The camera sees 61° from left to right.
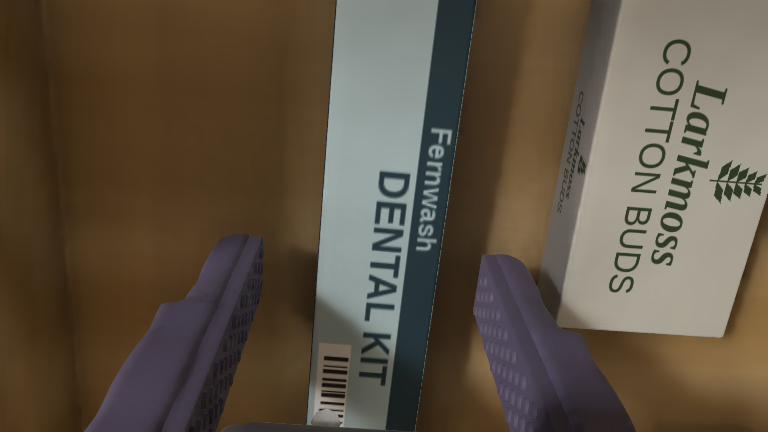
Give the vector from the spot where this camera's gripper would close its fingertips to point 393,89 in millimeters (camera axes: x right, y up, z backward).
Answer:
(6, 43, 23)

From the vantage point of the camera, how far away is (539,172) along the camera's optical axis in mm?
175

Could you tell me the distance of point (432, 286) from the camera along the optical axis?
16.2cm

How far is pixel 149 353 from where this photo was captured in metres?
0.11

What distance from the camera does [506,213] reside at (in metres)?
0.18

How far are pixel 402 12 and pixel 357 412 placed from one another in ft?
0.34

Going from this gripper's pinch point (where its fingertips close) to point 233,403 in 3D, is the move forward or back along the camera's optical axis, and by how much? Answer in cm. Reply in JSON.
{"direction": "forward", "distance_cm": 3.2}

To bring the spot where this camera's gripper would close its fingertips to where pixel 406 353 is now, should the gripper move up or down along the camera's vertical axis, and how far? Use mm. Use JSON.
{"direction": "down", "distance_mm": 21}

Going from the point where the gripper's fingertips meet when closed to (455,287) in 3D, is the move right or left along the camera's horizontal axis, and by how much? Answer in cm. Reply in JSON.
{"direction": "right", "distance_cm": 2.4}

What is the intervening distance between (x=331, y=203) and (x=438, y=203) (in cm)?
2.5

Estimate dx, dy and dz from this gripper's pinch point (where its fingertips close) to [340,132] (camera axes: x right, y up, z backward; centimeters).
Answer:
(-0.6, 3.4, 2.0)

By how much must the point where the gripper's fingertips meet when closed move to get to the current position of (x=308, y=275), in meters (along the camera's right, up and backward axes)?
(-0.018, -0.002, -0.017)

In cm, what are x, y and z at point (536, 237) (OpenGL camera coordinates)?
(4.3, -0.6, -18.2)

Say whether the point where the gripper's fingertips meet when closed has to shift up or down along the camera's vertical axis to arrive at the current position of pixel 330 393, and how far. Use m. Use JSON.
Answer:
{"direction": "down", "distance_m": 0.032}

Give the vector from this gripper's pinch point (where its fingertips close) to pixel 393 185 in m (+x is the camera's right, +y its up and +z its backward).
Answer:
(0.006, 0.022, 0.016)

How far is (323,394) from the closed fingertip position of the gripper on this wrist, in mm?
35

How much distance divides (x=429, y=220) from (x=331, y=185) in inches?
0.98

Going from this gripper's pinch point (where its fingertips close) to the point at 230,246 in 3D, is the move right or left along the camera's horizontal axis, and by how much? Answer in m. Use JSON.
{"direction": "left", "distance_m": 0.033}

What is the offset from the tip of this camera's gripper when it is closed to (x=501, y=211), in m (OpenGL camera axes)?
(0.036, 0.016, -0.011)

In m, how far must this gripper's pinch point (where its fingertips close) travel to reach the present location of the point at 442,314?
0.03
